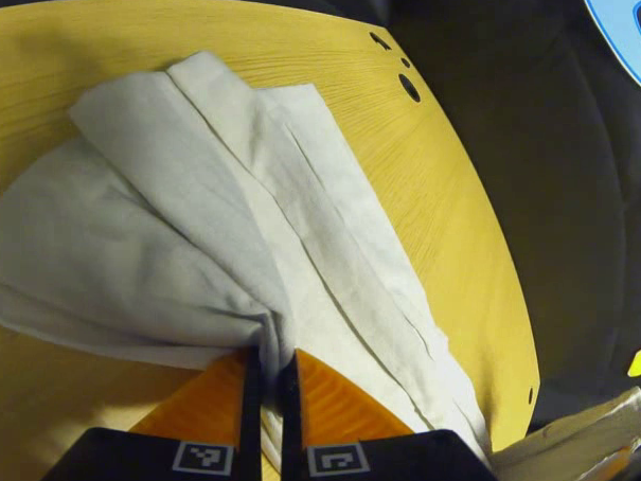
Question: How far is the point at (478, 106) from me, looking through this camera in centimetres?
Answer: 51.1 centimeters

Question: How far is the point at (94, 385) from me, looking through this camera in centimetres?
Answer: 9.7 centimeters

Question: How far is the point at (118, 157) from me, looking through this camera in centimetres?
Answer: 11.2 centimeters

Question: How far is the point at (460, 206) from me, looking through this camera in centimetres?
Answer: 44.9 centimeters

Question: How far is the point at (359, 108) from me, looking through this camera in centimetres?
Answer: 30.7 centimeters

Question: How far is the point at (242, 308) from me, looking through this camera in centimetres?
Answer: 13.7 centimeters

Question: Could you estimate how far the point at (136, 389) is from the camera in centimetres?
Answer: 10.8 centimeters

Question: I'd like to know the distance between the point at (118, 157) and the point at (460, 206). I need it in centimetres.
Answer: 43.7 centimeters

